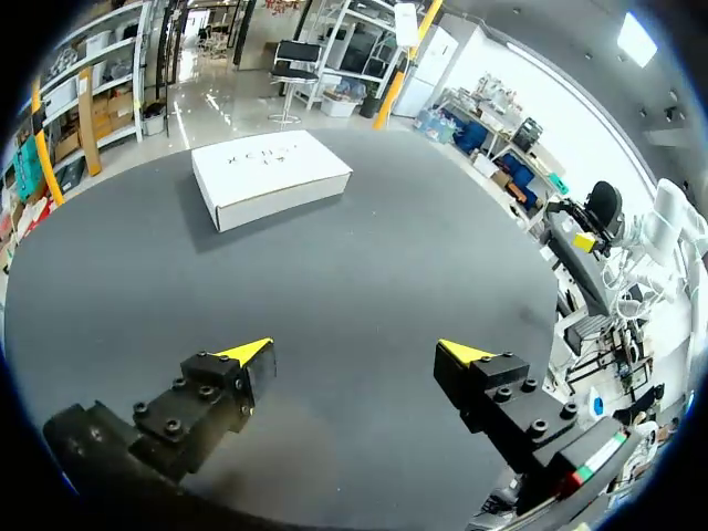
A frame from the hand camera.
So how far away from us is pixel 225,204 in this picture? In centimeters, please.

The camera is 21.5 cm from pixel 225,204.

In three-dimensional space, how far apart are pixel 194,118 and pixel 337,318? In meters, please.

Looks like 2.725 m.

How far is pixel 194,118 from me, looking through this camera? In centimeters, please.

169.0 cm from the camera.

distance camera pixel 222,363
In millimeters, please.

Roughly 67 mm from the viewpoint.

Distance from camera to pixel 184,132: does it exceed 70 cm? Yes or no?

yes

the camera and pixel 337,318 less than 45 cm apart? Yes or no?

yes

